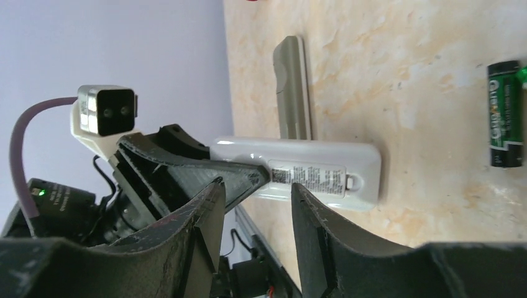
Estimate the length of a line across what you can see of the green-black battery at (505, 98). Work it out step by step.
Actual size ≈ 4.3 cm
Edge pixels: (504, 61), (507, 167)
Size in pixels = √((507 − 504)² + (167 − 61)²) = 106 px
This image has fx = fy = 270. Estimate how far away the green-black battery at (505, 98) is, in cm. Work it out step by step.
Distance from the camera = focal length × actual size ÷ size in pixels = 270 × 4.3 ÷ 106 = 11.0 cm
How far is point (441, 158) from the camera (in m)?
0.144
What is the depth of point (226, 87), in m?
0.698
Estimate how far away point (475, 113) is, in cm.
12.5
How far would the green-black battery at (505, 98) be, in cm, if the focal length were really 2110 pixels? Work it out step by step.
Distance from the camera = focal length × actual size ÷ size in pixels = 2110 × 4.3 ÷ 106 = 85.6 cm
